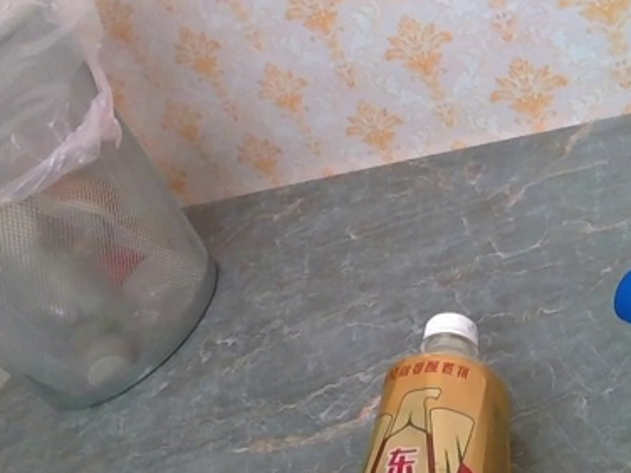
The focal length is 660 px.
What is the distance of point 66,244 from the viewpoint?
47.9 centimetres

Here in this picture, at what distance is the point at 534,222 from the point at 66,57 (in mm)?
350

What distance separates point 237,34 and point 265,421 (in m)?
0.36

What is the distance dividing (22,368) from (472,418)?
1.311ft

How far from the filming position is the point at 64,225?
18.73 inches

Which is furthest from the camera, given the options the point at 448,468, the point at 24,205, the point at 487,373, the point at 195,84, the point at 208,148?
the point at 208,148

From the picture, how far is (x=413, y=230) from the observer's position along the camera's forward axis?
1.743 ft

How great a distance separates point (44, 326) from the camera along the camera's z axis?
502mm

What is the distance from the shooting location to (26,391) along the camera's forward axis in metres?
0.63

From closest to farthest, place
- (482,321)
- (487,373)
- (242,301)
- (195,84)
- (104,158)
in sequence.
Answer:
1. (487,373)
2. (482,321)
3. (104,158)
4. (242,301)
5. (195,84)

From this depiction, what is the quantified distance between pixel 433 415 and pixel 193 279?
12.96 inches

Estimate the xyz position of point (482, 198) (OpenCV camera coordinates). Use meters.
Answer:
(0.130, -0.029, 0.520)

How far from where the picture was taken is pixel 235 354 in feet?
1.69

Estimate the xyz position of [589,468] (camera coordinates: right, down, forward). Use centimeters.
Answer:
(13.2, 11.2, 31.5)

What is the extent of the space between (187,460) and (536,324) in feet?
0.82

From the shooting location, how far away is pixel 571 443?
33.0 centimetres

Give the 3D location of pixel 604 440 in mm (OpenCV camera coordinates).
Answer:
(142, 100, 323)

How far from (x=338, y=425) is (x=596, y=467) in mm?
154

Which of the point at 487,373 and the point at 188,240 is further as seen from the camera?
the point at 188,240

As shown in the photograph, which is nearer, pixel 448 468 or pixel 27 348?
pixel 448 468

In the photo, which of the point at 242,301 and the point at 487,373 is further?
the point at 242,301

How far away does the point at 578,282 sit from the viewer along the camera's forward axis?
40.9 centimetres

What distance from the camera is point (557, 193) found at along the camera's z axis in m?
0.48
